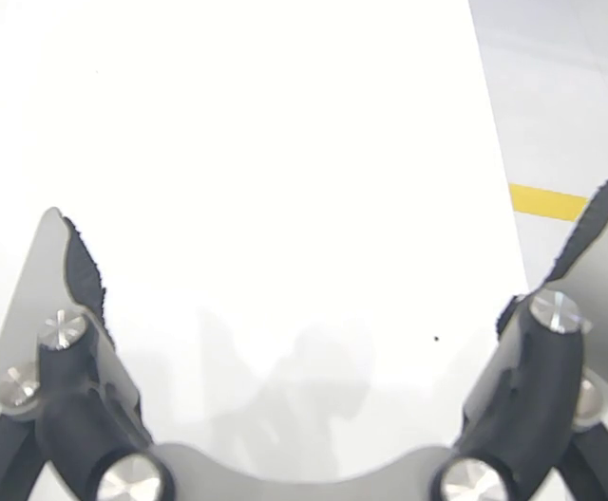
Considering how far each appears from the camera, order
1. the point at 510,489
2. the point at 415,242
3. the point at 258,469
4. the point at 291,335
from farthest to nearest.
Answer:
1. the point at 415,242
2. the point at 291,335
3. the point at 258,469
4. the point at 510,489

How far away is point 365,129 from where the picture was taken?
0.910ft

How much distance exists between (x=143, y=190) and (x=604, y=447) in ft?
0.698

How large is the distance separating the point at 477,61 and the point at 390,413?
263 mm

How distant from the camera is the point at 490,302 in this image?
238mm

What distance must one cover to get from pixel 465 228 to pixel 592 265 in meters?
0.177

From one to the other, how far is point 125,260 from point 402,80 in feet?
0.709

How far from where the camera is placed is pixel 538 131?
145.7 centimetres

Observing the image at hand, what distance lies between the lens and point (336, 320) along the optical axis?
0.219m

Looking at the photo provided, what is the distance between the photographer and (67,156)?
234 mm

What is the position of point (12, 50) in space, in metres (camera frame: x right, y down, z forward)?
(-0.179, -0.121, 0.261)

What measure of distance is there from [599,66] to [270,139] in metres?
1.973

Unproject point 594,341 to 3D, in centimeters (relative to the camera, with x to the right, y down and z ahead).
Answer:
(5.2, 1.6, 8.2)

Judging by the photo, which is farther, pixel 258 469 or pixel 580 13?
pixel 580 13

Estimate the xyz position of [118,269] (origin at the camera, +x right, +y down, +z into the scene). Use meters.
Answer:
(-0.085, 0.009, 0.212)

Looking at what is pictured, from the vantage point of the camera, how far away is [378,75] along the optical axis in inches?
11.94

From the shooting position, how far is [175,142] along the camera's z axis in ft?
0.818

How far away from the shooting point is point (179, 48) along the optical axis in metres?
0.284

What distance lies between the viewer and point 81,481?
0.069 m

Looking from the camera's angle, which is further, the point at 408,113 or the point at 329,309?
the point at 408,113

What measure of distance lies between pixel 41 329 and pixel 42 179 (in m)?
0.170

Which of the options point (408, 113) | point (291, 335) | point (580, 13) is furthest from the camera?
point (580, 13)

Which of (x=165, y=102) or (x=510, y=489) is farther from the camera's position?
(x=165, y=102)
